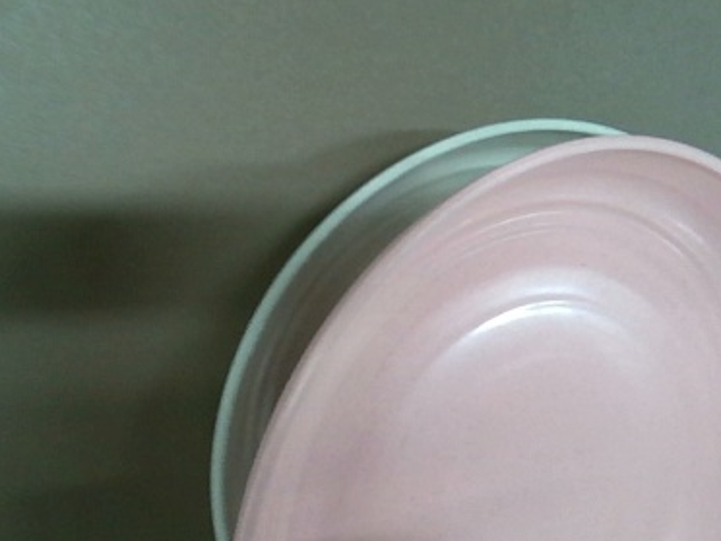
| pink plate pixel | (570, 474) |
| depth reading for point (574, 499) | 200 mm |
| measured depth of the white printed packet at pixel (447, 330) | can't see any white printed packet |
